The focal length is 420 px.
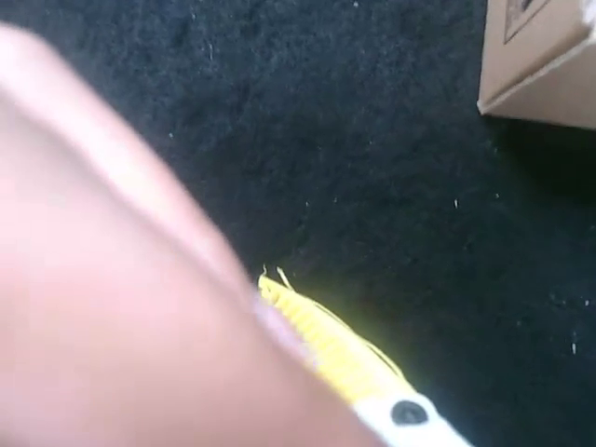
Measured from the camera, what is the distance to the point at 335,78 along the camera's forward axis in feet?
0.489

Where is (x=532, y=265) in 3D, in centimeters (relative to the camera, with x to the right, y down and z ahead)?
(8.2, 1.6, 14.2)

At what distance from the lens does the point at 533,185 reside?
144mm

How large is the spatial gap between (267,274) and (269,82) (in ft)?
0.220

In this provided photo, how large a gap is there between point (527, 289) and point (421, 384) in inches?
1.86

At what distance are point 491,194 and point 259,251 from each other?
81mm

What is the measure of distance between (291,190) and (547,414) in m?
0.112

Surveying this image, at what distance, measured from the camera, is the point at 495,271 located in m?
0.141

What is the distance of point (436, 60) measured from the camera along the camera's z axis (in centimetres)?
14.7

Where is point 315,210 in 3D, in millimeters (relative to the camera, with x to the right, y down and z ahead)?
(10, -3, 144)

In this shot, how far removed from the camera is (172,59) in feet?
0.489

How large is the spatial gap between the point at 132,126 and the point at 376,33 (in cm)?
9.1

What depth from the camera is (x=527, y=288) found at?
0.141 metres

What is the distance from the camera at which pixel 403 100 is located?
14.7 centimetres

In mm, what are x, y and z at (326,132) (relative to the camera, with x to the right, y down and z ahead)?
(14, -30, 147)

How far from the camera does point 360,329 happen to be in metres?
0.140

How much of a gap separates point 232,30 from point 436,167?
0.086 metres

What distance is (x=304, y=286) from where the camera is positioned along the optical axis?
5.55 inches
